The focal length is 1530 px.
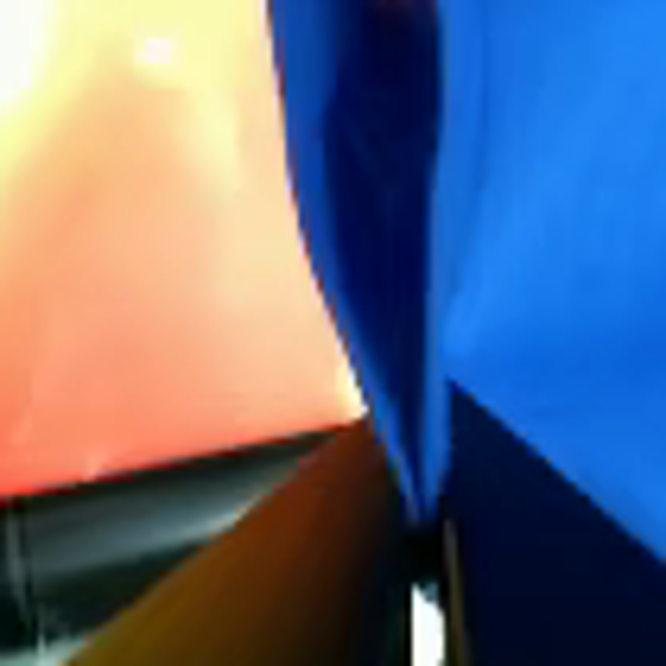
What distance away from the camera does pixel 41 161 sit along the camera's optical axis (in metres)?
0.26

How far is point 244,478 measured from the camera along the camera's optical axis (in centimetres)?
28.4

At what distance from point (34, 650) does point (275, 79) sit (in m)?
0.11

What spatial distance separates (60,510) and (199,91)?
0.08 metres

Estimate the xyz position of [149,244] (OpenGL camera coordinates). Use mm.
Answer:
(-32, 15, -266)

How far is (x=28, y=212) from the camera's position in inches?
10.23

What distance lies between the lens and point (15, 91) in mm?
252

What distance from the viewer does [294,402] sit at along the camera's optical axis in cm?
28.1

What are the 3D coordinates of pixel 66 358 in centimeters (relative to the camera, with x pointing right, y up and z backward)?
(-4.7, -0.4, -27.0)

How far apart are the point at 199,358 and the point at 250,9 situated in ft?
0.21

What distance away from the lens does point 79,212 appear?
0.857 ft

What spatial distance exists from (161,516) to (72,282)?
0.05m

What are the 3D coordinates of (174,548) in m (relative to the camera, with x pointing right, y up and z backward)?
(-0.029, -0.040, -0.286)

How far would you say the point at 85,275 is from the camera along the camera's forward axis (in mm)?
265

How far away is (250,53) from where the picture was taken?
10.12 inches

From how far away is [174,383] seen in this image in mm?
275

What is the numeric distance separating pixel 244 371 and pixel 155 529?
3.4cm
